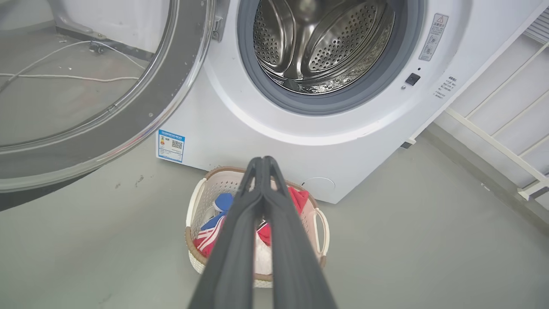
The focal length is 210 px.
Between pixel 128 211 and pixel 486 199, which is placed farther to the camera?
pixel 486 199

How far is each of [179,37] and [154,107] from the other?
0.098 metres

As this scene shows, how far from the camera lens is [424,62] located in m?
0.412

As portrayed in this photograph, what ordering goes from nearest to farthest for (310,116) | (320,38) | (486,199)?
(310,116)
(320,38)
(486,199)

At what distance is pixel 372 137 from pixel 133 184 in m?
0.643

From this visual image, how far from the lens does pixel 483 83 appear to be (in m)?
1.436

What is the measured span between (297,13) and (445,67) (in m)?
0.481

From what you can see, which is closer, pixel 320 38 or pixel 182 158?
pixel 182 158

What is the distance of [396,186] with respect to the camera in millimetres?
990

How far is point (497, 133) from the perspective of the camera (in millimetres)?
1453

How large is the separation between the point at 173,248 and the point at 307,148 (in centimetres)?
40.8

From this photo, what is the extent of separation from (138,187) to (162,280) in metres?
0.250

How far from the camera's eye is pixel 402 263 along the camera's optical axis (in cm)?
69.5

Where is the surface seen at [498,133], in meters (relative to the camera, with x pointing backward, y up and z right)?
(-1.446, 0.117, 1.657)

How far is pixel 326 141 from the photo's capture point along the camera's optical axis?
545 millimetres

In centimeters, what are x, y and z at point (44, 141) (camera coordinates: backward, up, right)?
(-22.4, 0.8, -25.5)

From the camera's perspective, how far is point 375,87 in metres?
0.456

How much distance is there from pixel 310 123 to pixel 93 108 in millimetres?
415

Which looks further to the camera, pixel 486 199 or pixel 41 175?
pixel 486 199

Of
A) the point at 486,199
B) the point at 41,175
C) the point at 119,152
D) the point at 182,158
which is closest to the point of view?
the point at 41,175

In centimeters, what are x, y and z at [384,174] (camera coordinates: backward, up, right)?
(-102.7, -12.5, 55.2)

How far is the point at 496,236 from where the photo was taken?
3.261ft

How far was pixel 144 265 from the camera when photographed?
450 mm
